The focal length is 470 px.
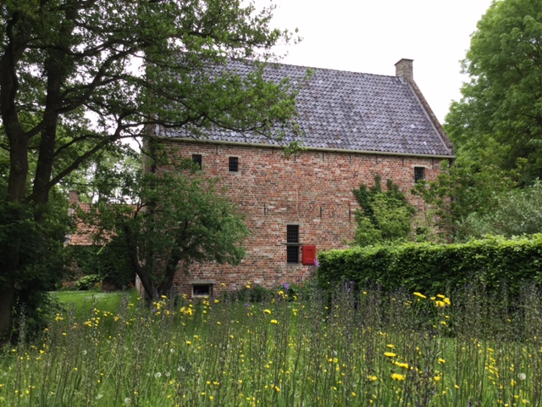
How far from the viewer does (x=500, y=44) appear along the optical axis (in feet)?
69.9

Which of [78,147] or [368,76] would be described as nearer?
[78,147]

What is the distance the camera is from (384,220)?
51.5ft

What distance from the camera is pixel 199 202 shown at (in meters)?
12.9

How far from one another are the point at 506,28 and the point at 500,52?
3.67 ft

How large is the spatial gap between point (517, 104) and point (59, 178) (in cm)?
1853

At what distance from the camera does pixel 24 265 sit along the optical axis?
866 cm

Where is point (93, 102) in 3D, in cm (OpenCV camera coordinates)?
(-385, -220, 1024)

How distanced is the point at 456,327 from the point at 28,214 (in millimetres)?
7505

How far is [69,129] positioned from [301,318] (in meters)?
9.61

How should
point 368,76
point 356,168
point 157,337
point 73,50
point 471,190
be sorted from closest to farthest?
point 157,337 < point 73,50 < point 471,190 < point 356,168 < point 368,76

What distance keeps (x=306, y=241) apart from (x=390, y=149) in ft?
16.8

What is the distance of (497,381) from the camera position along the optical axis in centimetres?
361

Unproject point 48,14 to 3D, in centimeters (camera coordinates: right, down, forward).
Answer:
(-351, -298, 746)

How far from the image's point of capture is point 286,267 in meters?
17.6

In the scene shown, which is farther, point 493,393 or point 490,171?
point 490,171

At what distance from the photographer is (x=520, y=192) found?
14.7m

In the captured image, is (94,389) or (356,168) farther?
(356,168)

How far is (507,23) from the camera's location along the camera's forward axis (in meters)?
21.0

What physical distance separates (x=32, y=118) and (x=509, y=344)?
13190mm

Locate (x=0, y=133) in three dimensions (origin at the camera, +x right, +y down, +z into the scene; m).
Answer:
(-6.85, -1.77, 11.95)

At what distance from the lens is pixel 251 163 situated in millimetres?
17625

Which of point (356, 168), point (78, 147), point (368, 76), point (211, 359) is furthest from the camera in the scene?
point (368, 76)
